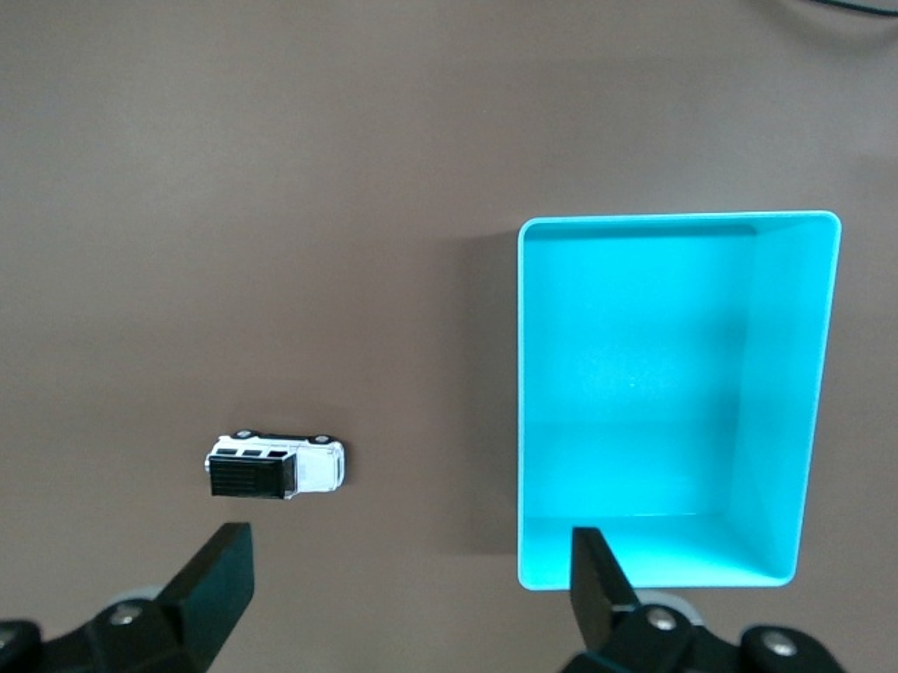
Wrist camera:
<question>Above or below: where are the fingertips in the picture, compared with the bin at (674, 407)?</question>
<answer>below</answer>
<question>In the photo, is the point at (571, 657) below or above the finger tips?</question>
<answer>below</answer>
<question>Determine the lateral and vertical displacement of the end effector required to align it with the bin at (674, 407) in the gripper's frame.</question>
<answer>23.5 centimeters right, then 5.2 centimeters down</answer>
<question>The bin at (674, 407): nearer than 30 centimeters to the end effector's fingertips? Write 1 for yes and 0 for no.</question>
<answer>0</answer>
